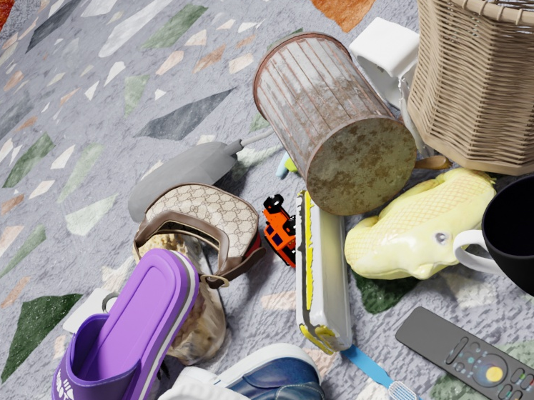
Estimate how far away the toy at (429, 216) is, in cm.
65.9
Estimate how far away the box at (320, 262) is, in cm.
69.7
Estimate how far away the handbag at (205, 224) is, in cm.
80.5
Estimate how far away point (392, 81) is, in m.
0.726
